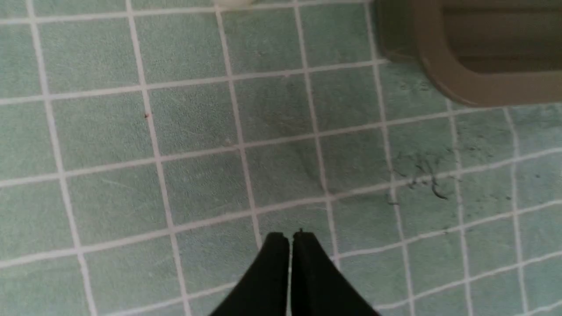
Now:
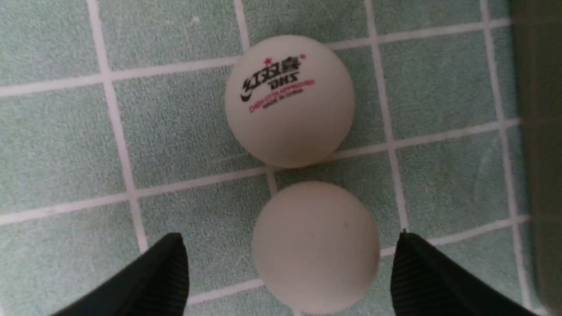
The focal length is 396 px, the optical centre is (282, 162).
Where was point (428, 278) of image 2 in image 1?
on the gripper
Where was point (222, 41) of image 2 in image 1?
out of view
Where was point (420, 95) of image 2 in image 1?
out of view
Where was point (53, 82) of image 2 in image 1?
out of view
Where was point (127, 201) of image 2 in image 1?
out of view
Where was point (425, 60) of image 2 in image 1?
out of view
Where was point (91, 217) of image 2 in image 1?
out of view
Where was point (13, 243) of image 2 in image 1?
out of view
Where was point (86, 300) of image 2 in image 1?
on the gripper
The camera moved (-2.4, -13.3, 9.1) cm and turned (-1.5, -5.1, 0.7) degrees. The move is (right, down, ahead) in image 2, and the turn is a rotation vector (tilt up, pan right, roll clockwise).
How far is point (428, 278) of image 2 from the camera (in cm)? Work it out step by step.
In image 1: it moves with the camera, so can't triangulate
Estimated depth ≈ 9.4 cm
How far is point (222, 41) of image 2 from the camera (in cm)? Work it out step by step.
In image 1: out of view, so can't triangulate
Estimated depth ≈ 13.8 cm
